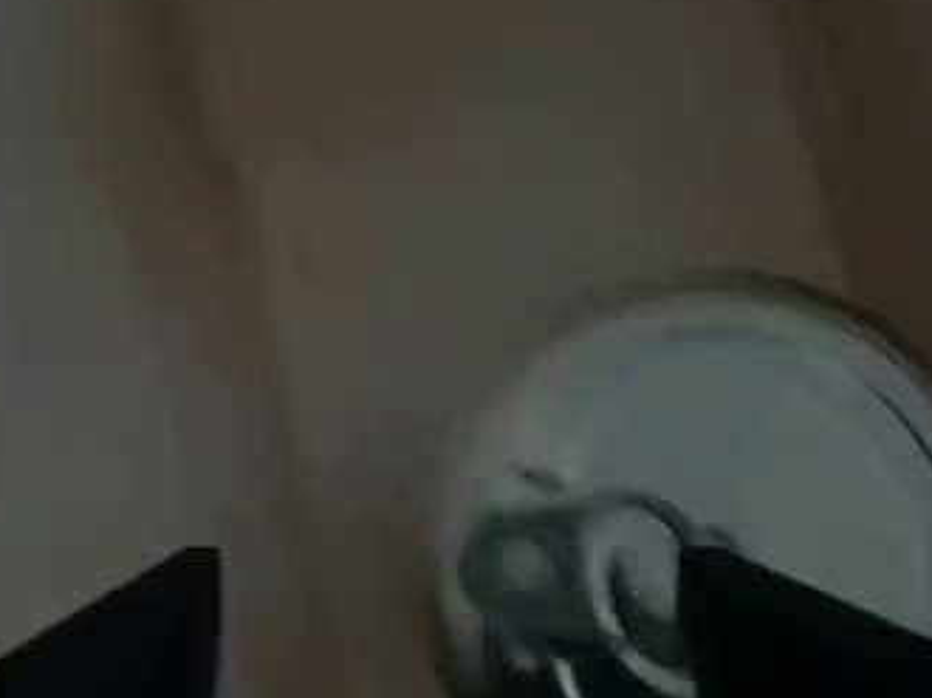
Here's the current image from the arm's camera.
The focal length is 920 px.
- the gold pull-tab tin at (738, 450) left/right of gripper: Right
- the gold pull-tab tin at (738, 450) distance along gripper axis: 5.9 centimetres
